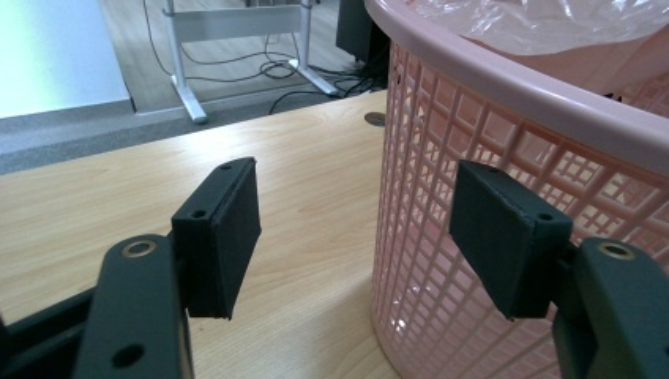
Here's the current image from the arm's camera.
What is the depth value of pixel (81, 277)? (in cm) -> approximately 30.7 centimeters
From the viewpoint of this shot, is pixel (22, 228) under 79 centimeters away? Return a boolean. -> true
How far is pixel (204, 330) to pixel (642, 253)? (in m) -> approximately 0.294 meters
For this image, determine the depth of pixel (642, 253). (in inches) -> approximately 2.7 inches
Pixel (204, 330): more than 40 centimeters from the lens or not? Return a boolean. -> false
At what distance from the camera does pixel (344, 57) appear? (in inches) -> approximately 96.0 inches
